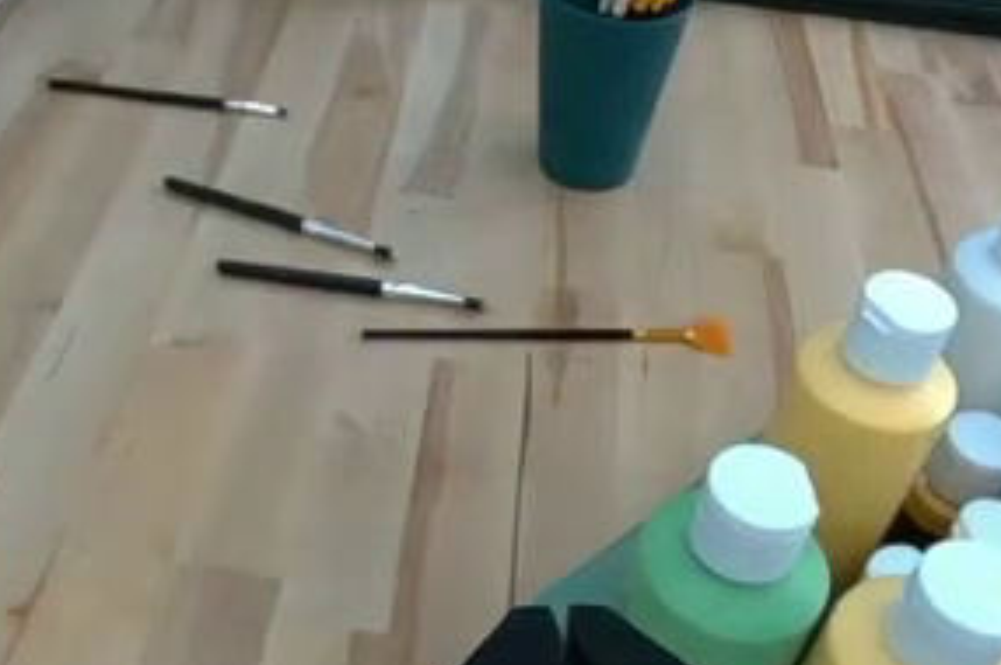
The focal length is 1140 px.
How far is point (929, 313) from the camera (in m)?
0.32
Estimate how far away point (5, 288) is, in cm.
53.5
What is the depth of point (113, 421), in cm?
48.5
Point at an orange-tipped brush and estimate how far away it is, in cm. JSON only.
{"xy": [705, 334], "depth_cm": 55.8}
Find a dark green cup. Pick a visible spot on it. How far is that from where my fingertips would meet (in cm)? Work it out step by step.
Where the fingertips would meet: at (589, 662), depth ≈ 10.9 cm
Dark green cup: at (603, 57), depth ≈ 56.2 cm
Ahead = object depth − fingertip depth = 56.2 − 10.9 = 45.3 cm
Right of the fingertips ≈ 5.1 cm
Down from the fingertips ≈ -22.2 cm
Total distance = √(ahead² + right² + down²) = √(45.3² + 5.1² + (-22.2)²) = 50.7 cm
